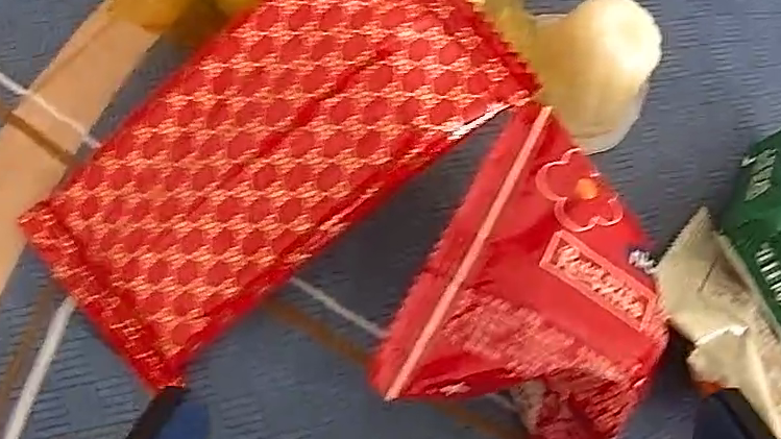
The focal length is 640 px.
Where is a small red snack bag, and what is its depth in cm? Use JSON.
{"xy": [534, 316], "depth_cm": 12.7}
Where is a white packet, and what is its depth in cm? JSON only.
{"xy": [742, 347], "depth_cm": 14.9}
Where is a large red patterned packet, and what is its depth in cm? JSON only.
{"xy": [284, 149], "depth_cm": 13.8}
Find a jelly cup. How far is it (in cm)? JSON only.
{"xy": [612, 50], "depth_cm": 16.2}
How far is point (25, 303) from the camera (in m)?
0.138
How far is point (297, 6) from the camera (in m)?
0.137
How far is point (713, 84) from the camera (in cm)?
20.9
